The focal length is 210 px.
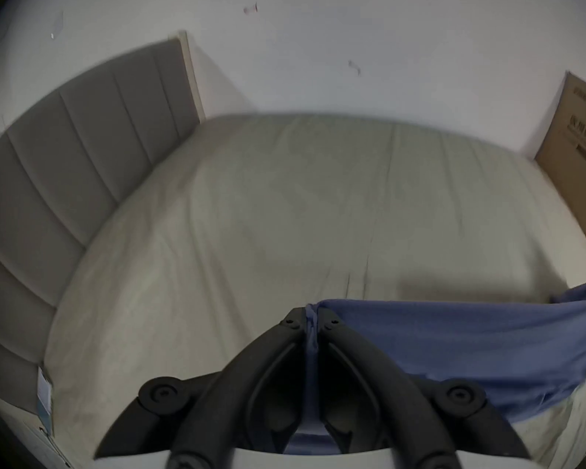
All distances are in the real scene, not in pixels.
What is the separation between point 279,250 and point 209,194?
20.4 centimetres

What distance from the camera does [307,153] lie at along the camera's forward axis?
0.457 meters

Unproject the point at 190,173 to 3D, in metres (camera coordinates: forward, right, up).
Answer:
(0.457, -0.250, 0.141)

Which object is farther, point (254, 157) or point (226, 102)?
point (226, 102)

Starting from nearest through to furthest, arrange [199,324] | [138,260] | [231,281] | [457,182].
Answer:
[199,324] < [231,281] < [138,260] < [457,182]

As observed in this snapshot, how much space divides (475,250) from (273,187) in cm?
38.3

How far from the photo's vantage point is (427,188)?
0.358 metres

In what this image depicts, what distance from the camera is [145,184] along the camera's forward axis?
462mm

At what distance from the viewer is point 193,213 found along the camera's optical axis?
365 mm

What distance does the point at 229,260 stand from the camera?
0.298m

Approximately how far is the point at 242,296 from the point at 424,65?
78.1cm

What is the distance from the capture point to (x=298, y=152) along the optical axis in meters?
0.462

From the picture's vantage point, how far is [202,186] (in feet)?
1.364

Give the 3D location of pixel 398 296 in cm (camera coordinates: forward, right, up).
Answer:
(24.0, 13.3, -8.2)

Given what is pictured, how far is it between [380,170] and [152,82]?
0.686 metres

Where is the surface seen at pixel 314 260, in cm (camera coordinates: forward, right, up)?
(28.7, 2.9, -3.6)

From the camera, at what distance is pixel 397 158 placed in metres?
0.427

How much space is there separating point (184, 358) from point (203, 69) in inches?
34.15

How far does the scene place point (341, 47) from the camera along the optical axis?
1.495 feet

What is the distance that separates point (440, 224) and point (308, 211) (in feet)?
0.760

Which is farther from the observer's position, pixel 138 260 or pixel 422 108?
pixel 422 108

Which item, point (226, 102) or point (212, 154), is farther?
point (226, 102)

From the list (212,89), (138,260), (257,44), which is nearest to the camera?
(138,260)
